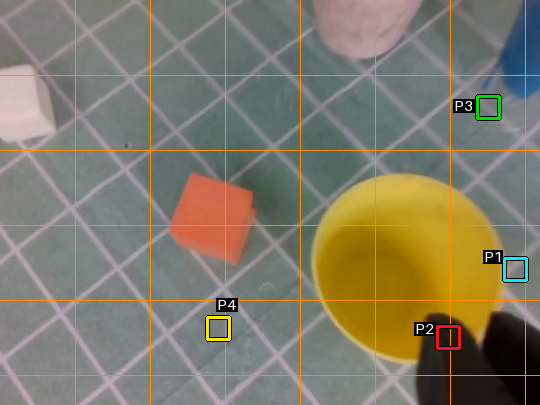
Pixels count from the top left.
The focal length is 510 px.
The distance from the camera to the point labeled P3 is 33.2 cm.
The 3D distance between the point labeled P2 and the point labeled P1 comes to 22.8 cm.
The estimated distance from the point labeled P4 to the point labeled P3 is 22.1 cm.
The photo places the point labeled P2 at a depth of 9.9 cm.
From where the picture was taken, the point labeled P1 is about 29.8 cm away.
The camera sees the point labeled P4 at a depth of 29.0 cm.
